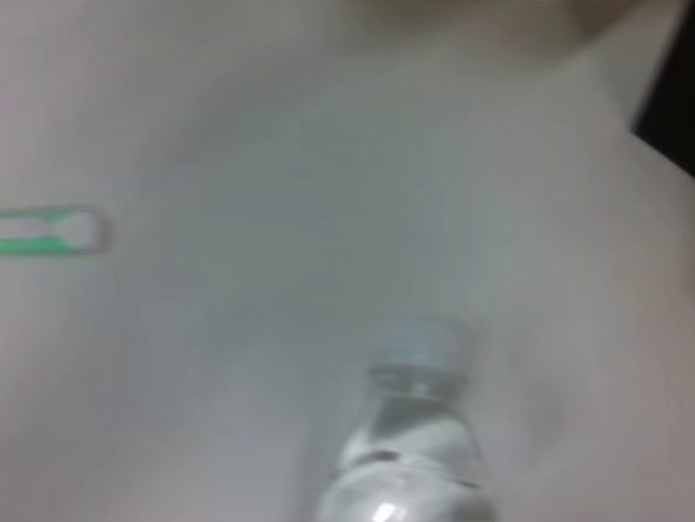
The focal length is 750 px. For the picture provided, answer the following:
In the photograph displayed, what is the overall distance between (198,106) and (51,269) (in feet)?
0.304

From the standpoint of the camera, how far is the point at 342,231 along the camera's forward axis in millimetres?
300

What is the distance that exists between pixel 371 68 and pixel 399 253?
0.274ft

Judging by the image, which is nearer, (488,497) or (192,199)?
(488,497)

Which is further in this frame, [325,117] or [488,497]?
[325,117]

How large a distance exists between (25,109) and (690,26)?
10.65 inches

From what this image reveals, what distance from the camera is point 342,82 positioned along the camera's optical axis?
319 millimetres

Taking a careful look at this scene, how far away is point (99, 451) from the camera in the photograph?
11.36 inches

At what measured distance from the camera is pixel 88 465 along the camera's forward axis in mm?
288

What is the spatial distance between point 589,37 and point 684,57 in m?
0.073

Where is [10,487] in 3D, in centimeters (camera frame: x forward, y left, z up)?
(29.0, 12.8, -8.6)

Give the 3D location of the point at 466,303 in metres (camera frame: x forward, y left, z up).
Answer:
(0.285, -0.045, -0.016)

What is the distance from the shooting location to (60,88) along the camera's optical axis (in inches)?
13.29

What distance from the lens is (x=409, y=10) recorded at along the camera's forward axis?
0.324 metres

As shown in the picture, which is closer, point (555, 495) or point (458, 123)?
point (555, 495)

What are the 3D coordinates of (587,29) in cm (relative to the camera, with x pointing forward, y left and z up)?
(31.0, -9.9, 9.5)

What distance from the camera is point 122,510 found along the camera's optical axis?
281 millimetres

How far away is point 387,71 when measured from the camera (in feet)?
1.041

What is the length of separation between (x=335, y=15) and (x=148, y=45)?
0.085m

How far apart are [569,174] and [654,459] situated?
0.356ft

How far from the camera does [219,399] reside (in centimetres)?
28.8
